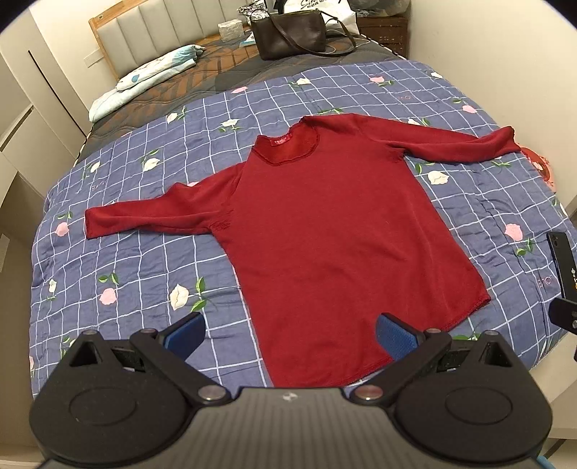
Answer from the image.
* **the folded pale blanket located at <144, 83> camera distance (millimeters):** 1034
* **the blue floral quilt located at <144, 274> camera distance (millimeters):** 503
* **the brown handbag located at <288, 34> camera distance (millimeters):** 854
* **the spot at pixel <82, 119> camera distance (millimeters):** 1473
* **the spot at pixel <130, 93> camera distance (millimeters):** 1029
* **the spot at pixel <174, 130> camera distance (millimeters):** 707
